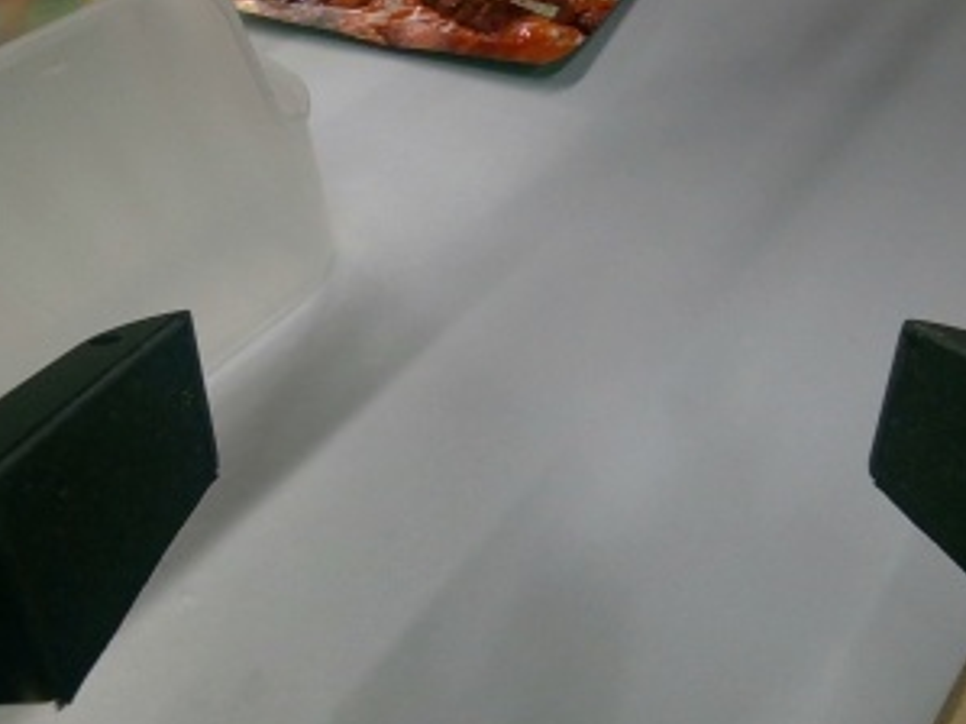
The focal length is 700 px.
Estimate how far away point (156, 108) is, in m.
0.126
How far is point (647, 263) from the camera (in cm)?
19.1
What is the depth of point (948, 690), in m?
0.124
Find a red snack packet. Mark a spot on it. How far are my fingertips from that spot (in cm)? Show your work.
Where the fingertips would meet: pixel (557, 371), depth ≈ 11.2 cm
Red snack packet: pixel (495, 14), depth ≈ 25.5 cm
Forward = object depth - fingertip depth = 25.5 - 11.2 = 14.3 cm
Right of the fingertips ≈ -0.9 cm
Down from the fingertips ≈ -12.8 cm
Straight-line distance = √(forward² + right² + down²) = √(14.3² + (-0.9)² + (-12.8)²) = 19.2 cm
